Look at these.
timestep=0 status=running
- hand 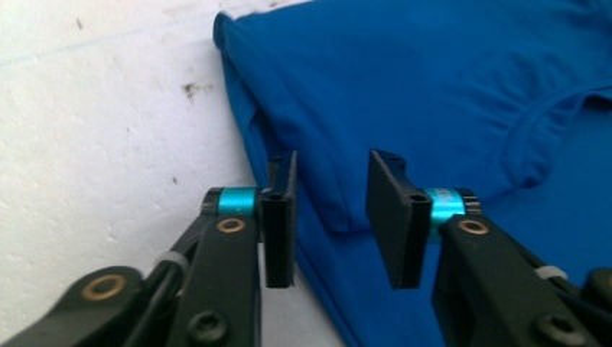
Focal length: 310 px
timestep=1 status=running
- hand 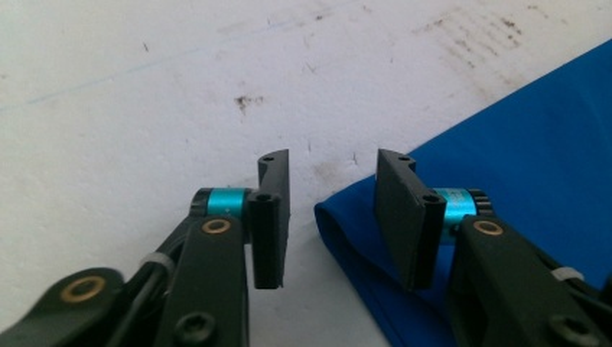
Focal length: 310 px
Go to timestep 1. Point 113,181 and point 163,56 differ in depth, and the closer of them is point 113,181.
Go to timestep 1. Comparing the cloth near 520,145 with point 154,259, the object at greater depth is the cloth near 520,145.
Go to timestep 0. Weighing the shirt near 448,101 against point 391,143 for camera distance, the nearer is point 391,143.
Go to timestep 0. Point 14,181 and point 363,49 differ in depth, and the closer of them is point 14,181.
